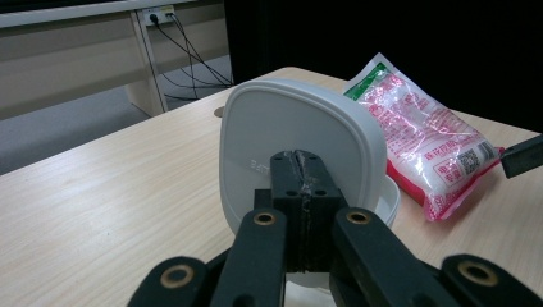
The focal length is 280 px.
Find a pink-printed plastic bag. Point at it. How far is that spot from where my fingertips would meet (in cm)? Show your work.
Where the fingertips would meet: pixel (295, 172), depth ~ 11.4 cm
Pink-printed plastic bag: pixel (442, 156), depth ~ 28.3 cm
Forward = object depth - fingertip depth = 28.3 - 11.4 = 16.9 cm
Right of the fingertips ~ 16.5 cm
Down from the fingertips ~ -0.4 cm
Straight-line distance = sqrt(forward**2 + right**2 + down**2) = sqrt(16.9**2 + 16.5**2 + (-0.4)**2) = 23.6 cm
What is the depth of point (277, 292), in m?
0.05
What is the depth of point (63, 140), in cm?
165.9
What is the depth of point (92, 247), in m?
0.26
